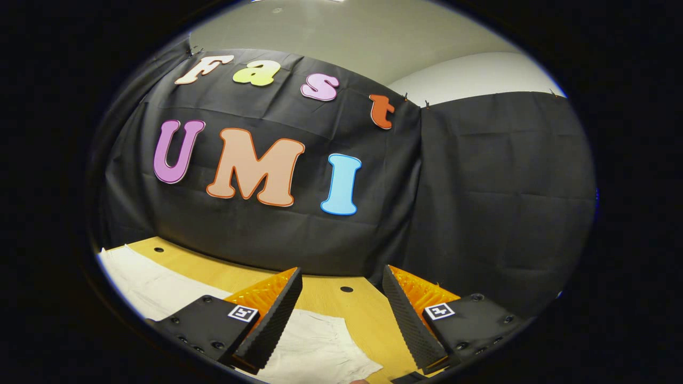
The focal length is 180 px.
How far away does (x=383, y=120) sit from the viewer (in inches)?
34.12

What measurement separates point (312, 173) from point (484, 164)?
0.908m

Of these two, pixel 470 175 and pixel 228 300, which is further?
pixel 470 175

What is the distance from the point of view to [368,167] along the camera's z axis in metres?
0.807

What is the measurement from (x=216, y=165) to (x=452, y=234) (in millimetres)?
1152

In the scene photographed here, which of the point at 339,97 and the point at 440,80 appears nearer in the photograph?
the point at 339,97

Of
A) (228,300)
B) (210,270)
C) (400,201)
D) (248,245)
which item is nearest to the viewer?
(228,300)

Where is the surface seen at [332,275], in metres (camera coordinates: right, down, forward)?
(-0.048, 0.426, 0.728)

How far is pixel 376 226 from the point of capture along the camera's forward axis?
810 mm

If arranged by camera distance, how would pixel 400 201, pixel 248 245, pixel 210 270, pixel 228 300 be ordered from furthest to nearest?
pixel 400 201
pixel 248 245
pixel 210 270
pixel 228 300

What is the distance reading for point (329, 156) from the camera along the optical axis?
720mm

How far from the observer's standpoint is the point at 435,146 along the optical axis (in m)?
0.938

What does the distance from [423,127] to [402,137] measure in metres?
0.295

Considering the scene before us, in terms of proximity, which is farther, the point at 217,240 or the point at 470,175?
the point at 470,175

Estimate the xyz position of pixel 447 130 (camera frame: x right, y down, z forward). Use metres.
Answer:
(0.690, -0.491, 0.891)

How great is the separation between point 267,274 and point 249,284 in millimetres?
127

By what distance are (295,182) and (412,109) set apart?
3.337 ft

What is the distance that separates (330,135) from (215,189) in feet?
1.794

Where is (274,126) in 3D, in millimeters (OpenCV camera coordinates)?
(-277, -325, 605)

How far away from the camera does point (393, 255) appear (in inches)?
33.84

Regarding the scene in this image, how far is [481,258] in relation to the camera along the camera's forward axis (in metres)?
0.592

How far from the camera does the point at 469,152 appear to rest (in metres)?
0.759

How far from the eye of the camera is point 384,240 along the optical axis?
2.744 feet
